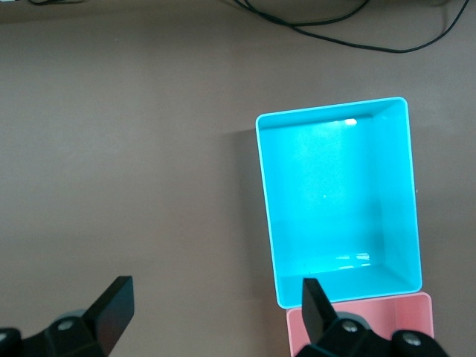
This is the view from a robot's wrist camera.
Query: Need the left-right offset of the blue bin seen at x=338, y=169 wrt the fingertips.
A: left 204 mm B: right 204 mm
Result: B
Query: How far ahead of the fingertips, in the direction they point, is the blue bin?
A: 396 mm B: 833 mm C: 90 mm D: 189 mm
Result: A
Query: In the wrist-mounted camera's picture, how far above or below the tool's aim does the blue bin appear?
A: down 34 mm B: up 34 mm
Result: B
